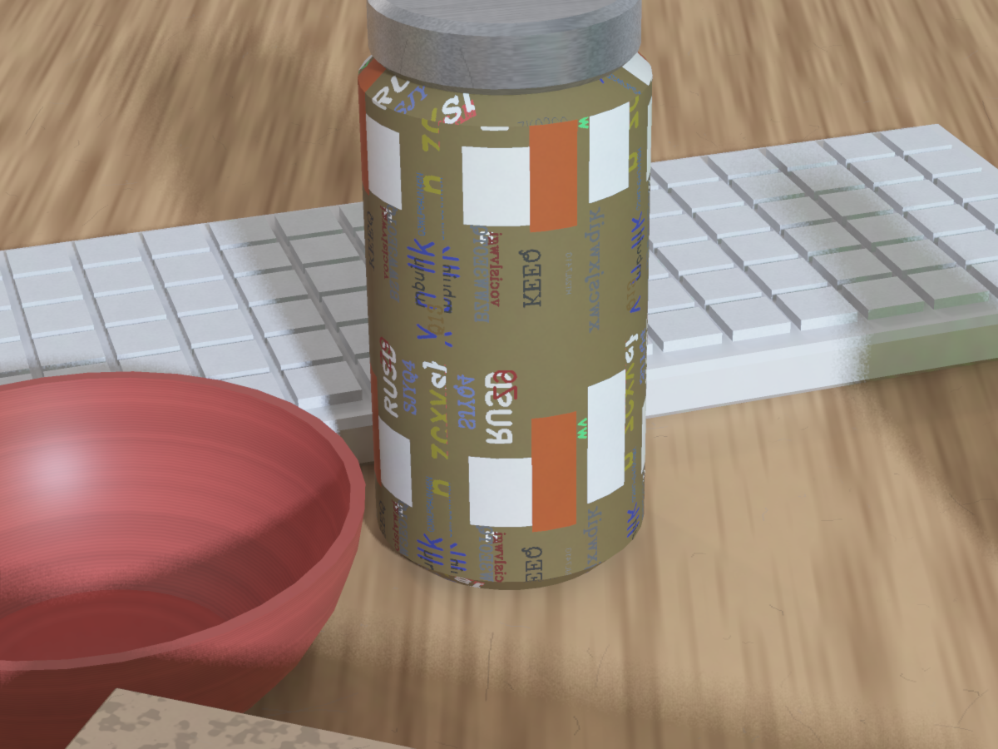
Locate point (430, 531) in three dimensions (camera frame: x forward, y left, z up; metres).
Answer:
(0.514, 0.015, -0.035)

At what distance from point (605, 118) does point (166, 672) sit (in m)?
0.141

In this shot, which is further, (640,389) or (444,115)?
(640,389)

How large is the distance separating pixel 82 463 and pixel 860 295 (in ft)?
0.701

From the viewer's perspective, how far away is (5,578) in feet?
1.673

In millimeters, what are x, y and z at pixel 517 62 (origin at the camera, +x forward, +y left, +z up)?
(460, -4, 62)

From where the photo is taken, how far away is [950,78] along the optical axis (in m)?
0.804

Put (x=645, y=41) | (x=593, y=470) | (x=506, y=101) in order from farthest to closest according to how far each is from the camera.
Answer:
(x=645, y=41) → (x=593, y=470) → (x=506, y=101)

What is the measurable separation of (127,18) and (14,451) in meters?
0.386

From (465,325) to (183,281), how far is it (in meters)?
0.163

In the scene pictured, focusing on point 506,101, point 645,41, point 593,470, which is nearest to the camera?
point 506,101

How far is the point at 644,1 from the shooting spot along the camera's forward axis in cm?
88.1

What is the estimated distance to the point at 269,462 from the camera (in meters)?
0.509

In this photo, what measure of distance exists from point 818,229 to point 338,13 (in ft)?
0.928

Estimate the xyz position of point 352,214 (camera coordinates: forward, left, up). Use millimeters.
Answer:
(665, 42, 46)

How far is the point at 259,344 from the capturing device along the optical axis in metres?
0.600

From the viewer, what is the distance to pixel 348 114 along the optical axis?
0.781 metres

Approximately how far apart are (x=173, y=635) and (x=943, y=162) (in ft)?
0.997

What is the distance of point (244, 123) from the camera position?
77.5 centimetres

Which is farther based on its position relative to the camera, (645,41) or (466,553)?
(645,41)

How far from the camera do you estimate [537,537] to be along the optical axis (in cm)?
50.9

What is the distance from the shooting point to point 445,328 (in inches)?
19.19

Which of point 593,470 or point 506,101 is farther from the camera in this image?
point 593,470
